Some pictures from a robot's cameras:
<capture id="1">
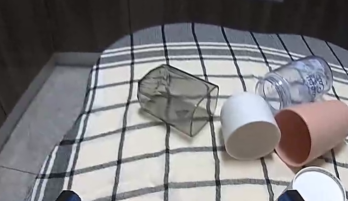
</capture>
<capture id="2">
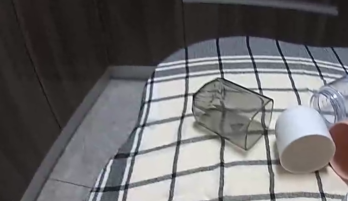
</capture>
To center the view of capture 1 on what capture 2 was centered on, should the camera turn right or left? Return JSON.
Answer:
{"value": "left"}
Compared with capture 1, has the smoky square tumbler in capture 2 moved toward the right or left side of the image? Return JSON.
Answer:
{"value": "right"}
